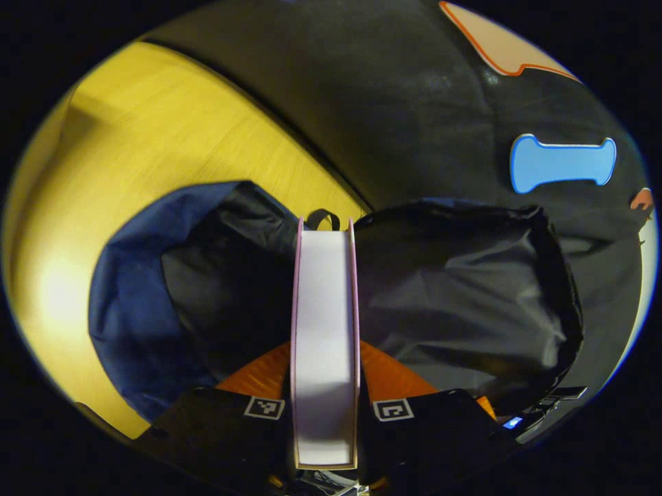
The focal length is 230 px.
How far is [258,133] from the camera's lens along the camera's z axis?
0.274 m

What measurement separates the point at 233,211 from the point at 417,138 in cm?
26.3

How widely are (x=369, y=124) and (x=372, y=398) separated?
32.4 centimetres

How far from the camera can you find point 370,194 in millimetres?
434

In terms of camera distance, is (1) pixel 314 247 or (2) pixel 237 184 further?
(2) pixel 237 184

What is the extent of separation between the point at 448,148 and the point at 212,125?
1.085ft

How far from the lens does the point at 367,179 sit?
1.269 ft

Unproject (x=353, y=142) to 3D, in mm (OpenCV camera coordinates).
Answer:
(34, -183, 300)

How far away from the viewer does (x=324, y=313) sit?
0.112m

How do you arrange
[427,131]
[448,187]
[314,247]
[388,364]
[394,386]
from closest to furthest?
[394,386]
[388,364]
[314,247]
[427,131]
[448,187]

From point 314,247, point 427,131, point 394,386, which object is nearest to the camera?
point 394,386

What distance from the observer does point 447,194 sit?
0.362 meters

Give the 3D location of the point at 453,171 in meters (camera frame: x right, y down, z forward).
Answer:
(0.201, -0.143, 0.303)

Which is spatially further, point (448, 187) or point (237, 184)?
point (448, 187)

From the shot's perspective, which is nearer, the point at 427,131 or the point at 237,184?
the point at 237,184

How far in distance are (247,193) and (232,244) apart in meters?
0.063

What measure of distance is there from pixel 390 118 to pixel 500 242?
220 millimetres

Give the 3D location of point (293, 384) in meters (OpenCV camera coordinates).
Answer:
(-0.018, 0.074, 0.086)

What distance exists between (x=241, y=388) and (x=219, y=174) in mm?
270

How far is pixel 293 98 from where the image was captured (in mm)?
234

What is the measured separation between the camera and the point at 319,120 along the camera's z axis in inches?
10.56

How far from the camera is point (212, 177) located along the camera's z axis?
0.785 ft

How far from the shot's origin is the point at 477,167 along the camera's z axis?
27.5 cm
